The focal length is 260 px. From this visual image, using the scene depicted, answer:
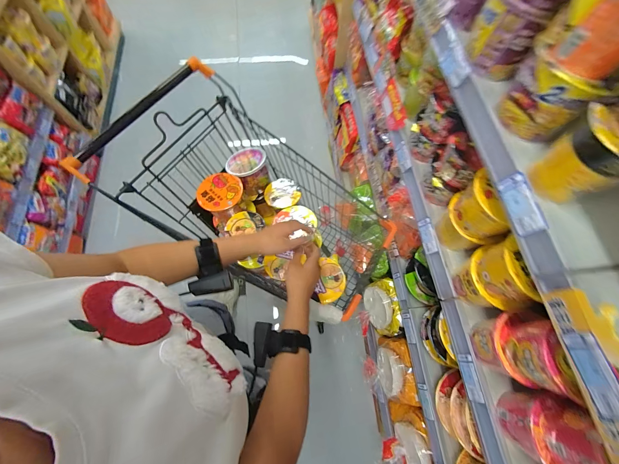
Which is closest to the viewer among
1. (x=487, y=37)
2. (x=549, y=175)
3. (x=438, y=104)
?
(x=549, y=175)

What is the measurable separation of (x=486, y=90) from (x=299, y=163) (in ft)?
1.624

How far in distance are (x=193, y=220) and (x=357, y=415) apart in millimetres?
1775

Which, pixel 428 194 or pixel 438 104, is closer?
pixel 438 104

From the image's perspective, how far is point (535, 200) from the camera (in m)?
0.395

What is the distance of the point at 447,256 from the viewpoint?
2.234 feet

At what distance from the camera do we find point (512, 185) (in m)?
0.419

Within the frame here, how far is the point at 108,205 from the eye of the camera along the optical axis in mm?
1769

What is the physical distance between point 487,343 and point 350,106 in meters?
1.150

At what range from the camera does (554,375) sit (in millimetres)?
383

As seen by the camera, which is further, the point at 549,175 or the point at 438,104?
the point at 438,104

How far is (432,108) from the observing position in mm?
630

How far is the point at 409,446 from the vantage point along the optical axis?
872 millimetres

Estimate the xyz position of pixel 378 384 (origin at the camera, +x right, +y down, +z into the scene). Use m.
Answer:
(0.277, 0.613, 1.047)

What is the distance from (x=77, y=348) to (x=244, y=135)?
85.5 centimetres

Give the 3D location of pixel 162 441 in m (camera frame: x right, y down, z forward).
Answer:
(-0.103, 0.148, 0.183)

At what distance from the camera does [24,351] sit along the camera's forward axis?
0.171m

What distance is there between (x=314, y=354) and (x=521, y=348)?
1.676m

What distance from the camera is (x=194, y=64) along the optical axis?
774 mm

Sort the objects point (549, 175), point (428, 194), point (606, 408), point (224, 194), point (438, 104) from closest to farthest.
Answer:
point (606, 408) → point (549, 175) → point (438, 104) → point (428, 194) → point (224, 194)

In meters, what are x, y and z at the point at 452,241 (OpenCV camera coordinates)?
(0.355, 0.025, 0.646)

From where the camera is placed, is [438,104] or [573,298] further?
[438,104]

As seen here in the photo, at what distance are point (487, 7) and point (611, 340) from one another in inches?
21.08
